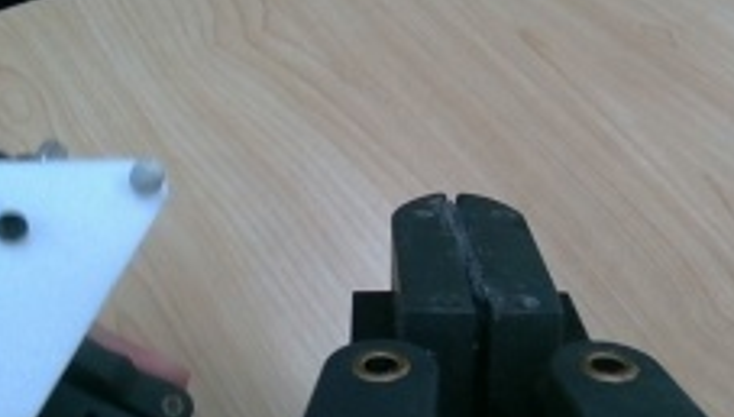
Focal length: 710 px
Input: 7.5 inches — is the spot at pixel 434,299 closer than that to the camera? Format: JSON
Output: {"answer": true}
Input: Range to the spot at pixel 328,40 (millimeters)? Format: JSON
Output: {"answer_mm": 348}
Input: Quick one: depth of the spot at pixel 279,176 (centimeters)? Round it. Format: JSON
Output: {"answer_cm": 29}
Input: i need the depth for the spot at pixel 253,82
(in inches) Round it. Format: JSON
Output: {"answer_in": 13}
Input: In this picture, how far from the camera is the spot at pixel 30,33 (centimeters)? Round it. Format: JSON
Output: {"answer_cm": 36}
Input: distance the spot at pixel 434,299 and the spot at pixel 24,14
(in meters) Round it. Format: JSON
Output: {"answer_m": 0.36}
